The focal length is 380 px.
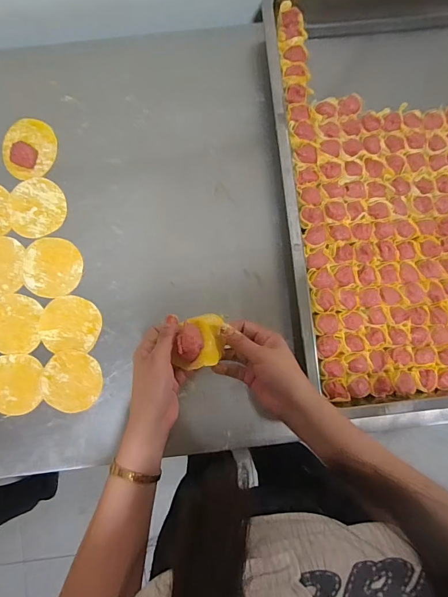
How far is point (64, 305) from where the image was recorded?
1.698 feet

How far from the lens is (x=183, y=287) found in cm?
53.8

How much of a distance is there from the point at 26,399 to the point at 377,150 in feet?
1.921

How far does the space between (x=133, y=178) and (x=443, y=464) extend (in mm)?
1333

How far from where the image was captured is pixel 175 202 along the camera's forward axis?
555 millimetres

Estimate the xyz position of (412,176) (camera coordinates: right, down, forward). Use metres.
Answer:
(0.252, -0.160, 0.560)

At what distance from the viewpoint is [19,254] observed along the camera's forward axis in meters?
0.526

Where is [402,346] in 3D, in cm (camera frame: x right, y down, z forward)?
(23.2, 6.6, 51.3)

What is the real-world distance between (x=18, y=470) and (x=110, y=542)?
23.1cm

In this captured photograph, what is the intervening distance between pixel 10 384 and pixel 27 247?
0.190m

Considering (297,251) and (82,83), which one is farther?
(82,83)

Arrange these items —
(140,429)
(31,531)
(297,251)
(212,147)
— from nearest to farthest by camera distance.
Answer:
(140,429)
(297,251)
(212,147)
(31,531)

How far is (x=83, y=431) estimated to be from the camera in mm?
494

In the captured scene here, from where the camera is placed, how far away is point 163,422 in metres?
0.382

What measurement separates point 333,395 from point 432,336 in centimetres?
15.4

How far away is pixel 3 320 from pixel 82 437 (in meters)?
0.195

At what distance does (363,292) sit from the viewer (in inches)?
20.56

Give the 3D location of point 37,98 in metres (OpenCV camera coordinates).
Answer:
(-0.269, -0.282, 0.570)

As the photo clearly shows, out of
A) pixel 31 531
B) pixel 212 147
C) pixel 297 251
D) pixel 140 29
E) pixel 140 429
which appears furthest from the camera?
pixel 31 531

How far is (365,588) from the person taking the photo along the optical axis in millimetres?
189

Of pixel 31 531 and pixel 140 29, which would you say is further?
pixel 31 531

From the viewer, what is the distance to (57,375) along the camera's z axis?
0.501m

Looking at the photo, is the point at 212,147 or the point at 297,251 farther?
the point at 212,147
